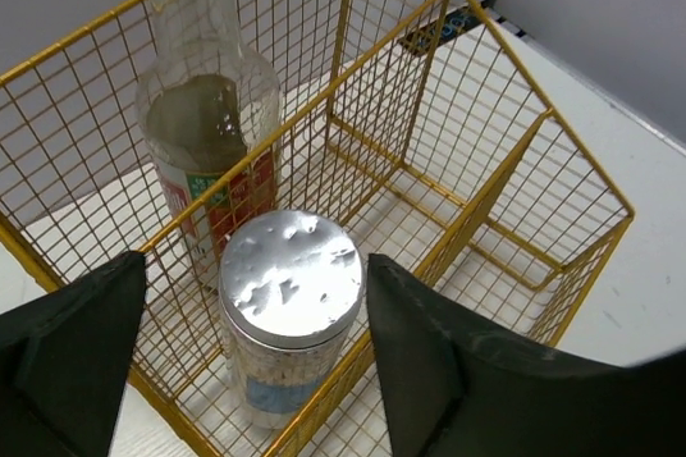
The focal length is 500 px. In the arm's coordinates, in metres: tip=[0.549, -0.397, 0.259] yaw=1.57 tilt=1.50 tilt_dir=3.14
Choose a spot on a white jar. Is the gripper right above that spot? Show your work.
White jar: at (291, 270)
Spot straight below the gripper: (256, 320)
Gap right in the picture ≈ 0.013 m
Gap up in the picture ≈ 0.020 m
Picture right, in the arm's axes = (cos(yaw), sin(yaw)) = (cos(1.57), sin(1.57)) = (0.001, 1.000)
Picture up, in the arm's axes = (-sin(yaw), cos(yaw)) = (-1.000, 0.001)
Move = gap right · picture right + gap up · picture up = 0.013 · (0.001, 1.000) + 0.020 · (-1.000, 0.001) = (-0.020, 0.013) m
New position = tip + move = (0.549, -0.397) + (-0.020, 0.013) = (0.529, -0.384) m
Length of the move = √((-0.020)² + 0.013²) = 0.024 m
Lined up (within 0.02 m)? 0.024 ≥ 0.02, so no
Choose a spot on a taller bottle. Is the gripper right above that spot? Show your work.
Taller bottle: at (209, 91)
Spot straight below the gripper: (256, 320)
Gap right in the picture ≈ -0.020 m
Gap up in the picture ≈ 0.081 m
Picture right, in the arm's axes = (cos(yaw), sin(yaw)) = (cos(1.57), sin(1.57)) = (0.001, 1.000)
Picture up, in the arm's axes = (-sin(yaw), cos(yaw)) = (-1.000, 0.001)
Move = gap right · picture right + gap up · picture up = -0.020 · (0.001, 1.000) + 0.081 · (-1.000, 0.001) = (-0.081, -0.020) m
New position = tip + move = (0.549, -0.397) + (-0.081, -0.020) = (0.468, -0.417) m
Length of the move = √((-0.081)² + (-0.020)²) = 0.083 m
Lined up (within 0.02 m)? 0.083 ≥ 0.02, so no
